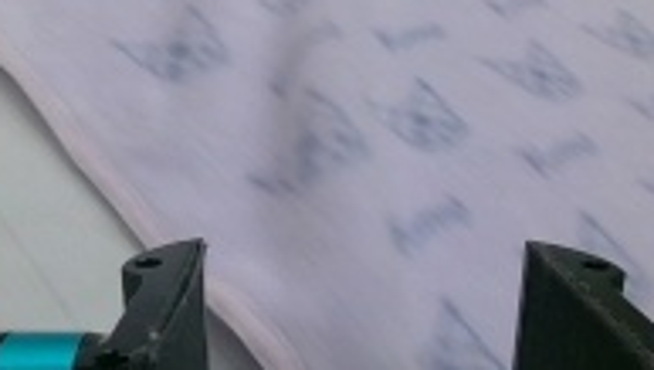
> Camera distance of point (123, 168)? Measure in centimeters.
around 16.8 centimeters
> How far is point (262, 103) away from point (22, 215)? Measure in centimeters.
around 6.9 centimeters
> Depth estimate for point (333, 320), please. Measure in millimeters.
around 140 millimeters
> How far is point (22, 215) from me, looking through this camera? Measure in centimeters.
around 15.2 centimeters
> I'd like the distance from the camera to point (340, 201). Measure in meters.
around 0.166 meters
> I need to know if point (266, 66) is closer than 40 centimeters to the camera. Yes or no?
yes
